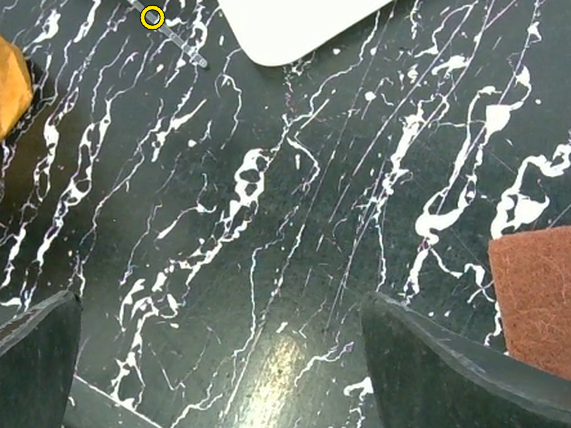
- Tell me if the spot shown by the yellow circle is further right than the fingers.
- No
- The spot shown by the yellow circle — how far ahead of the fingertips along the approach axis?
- 37.5 cm
